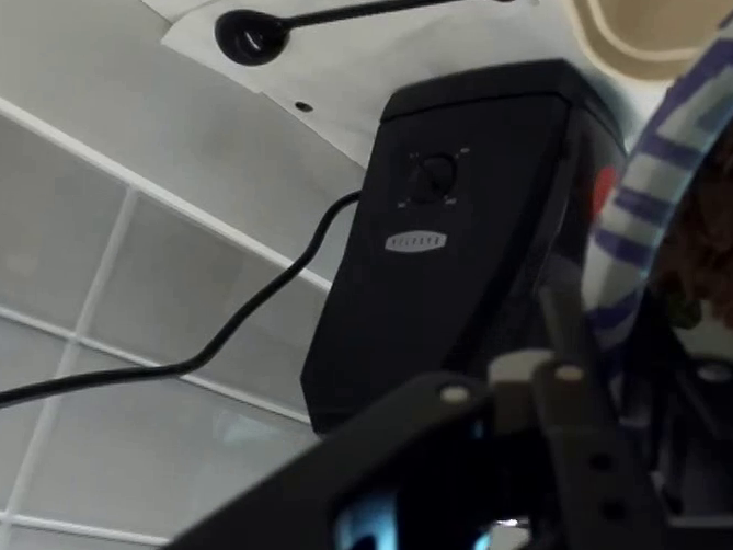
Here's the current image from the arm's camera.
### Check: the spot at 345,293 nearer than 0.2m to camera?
Nope.

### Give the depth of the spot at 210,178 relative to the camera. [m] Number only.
0.541

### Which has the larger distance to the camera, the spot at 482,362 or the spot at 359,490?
spot at 482,362

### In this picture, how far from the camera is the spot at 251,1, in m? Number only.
0.468

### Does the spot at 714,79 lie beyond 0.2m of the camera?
Nope.

